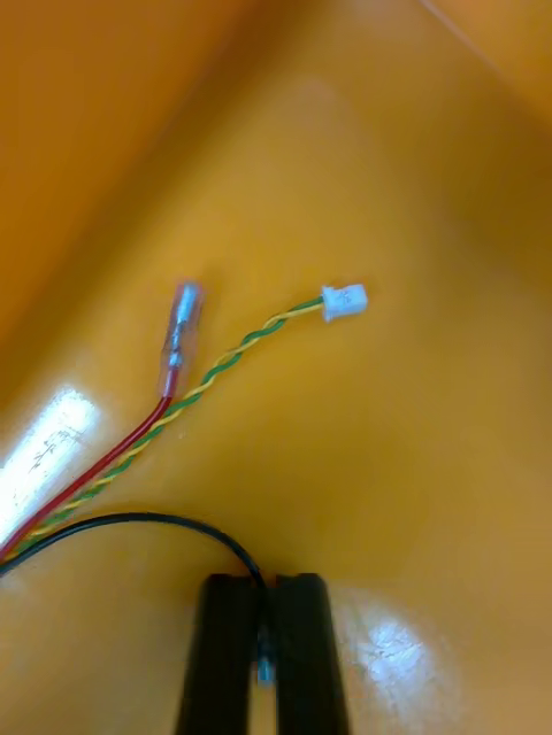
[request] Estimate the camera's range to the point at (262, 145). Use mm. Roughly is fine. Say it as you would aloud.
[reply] Eighty-nine millimetres.
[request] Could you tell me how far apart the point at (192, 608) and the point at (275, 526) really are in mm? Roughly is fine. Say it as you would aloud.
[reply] Twenty-eight millimetres.
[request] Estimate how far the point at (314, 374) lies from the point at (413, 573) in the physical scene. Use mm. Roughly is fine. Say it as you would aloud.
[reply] Fifty-two millimetres.
